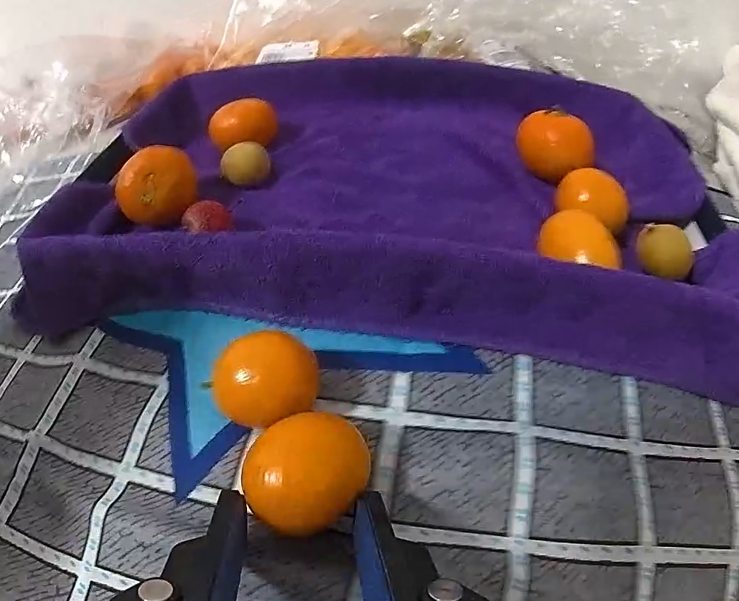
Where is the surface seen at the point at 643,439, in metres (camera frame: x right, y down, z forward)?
(0.097, 0.042, 0.132)

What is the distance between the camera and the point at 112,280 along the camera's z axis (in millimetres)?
165

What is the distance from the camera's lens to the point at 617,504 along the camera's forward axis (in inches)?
4.56

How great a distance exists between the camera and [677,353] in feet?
0.453

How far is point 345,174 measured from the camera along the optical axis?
0.763 ft

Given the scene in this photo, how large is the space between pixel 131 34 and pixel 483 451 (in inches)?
21.47

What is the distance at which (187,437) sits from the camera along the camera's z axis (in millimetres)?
138

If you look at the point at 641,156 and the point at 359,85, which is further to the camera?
the point at 359,85

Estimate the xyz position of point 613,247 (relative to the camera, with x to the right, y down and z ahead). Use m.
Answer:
(0.093, -0.024, 0.155)

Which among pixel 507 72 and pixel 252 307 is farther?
pixel 507 72

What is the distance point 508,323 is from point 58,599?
6.84 inches

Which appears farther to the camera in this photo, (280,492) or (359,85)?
(359,85)

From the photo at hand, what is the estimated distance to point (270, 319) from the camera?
0.543ft

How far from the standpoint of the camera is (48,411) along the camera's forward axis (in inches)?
5.60

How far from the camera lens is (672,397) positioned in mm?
143

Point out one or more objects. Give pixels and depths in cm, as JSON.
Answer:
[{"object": "grey checked cloth", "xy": [624, 537], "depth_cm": 10.8}, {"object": "purple towel-lined tray", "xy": [402, 271], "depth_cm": 14.6}, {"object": "round orange tangerine", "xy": [306, 472], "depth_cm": 10.4}]

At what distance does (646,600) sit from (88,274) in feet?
0.764

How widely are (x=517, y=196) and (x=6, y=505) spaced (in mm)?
259
